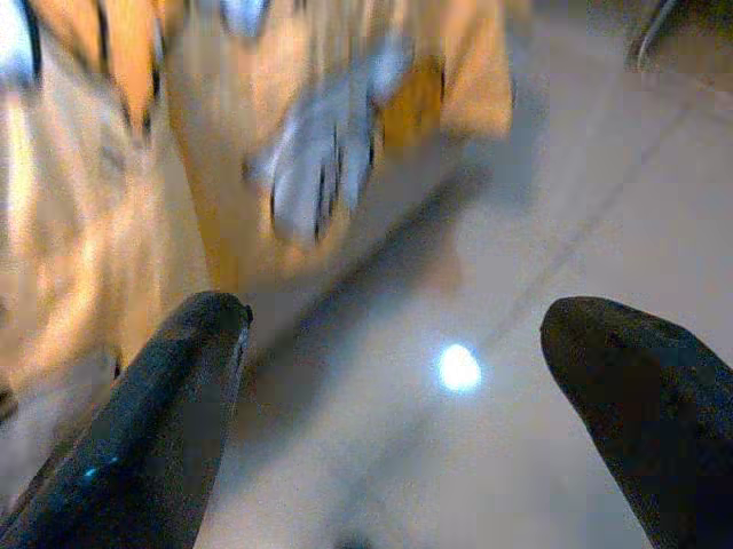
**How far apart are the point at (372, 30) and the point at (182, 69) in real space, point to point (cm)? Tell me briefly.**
About 22.3 cm, straight-line.

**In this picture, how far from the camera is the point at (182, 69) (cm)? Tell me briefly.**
Maybe 34.7 cm.

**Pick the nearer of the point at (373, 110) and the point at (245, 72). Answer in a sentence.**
I'd say the point at (245, 72).

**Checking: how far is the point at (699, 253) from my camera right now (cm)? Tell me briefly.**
83.8 cm or so.

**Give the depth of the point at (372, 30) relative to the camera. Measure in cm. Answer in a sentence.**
I'd say 48.1 cm.

